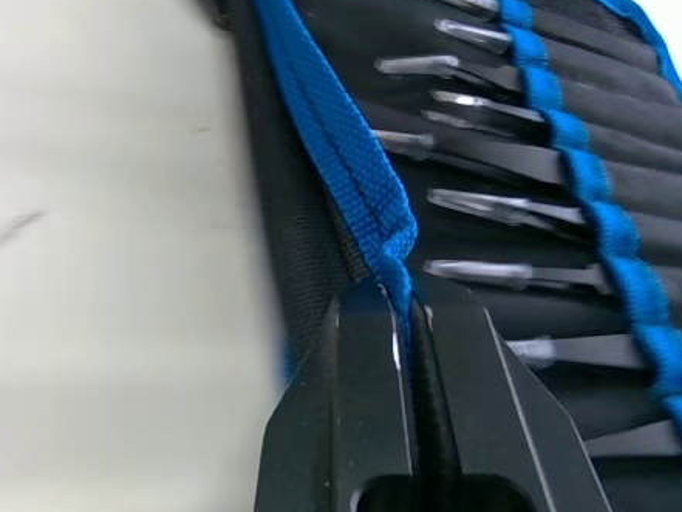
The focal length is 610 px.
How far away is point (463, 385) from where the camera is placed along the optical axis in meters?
0.07

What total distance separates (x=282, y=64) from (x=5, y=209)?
0.07 m

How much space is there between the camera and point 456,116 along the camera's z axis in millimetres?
168

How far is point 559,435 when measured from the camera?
0.205ft

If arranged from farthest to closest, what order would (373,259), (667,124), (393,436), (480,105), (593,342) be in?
(667,124)
(480,105)
(593,342)
(373,259)
(393,436)

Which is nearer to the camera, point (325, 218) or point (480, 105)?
point (325, 218)

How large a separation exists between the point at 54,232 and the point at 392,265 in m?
0.08

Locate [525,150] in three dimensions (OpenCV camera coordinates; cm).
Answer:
(4.9, -2.8, 16.2)

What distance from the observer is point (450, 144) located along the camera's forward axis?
0.16 m

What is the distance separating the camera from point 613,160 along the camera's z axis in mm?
184

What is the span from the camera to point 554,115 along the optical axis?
6.93 inches

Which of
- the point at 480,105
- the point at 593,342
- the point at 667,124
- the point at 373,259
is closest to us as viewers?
the point at 373,259

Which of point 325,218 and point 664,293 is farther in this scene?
point 664,293

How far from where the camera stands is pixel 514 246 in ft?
0.47

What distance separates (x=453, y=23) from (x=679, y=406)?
0.427 ft

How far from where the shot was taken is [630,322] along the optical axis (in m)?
0.14

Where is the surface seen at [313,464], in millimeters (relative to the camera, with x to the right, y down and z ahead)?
(-3, 21, 59)

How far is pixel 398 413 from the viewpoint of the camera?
6.3cm

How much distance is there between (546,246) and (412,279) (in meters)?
0.08

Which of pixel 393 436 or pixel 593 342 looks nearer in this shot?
pixel 393 436

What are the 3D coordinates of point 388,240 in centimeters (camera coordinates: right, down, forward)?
(0.7, -0.2, 9.1)
